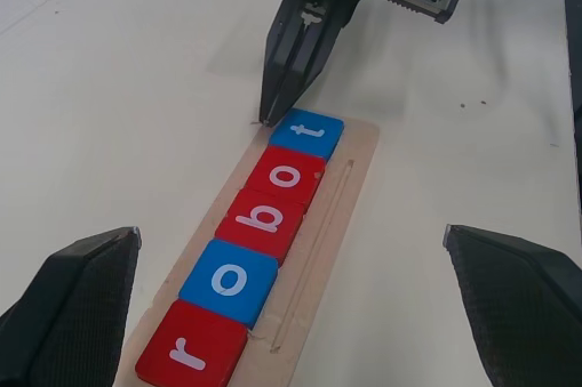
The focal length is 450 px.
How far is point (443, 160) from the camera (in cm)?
22.5
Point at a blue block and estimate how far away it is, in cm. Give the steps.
Pixel: (230, 281)
Edge pixels: (195, 265), (266, 295)
Size in pixels = √((266 - 195)² + (295 - 265)²) = 77 px
Actual size ≈ 3.1 cm
Distance = focal length × actual size / size in pixels = 450 × 3.1 / 77 = 18.1 cm
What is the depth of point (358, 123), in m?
0.24
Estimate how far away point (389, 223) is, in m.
0.20
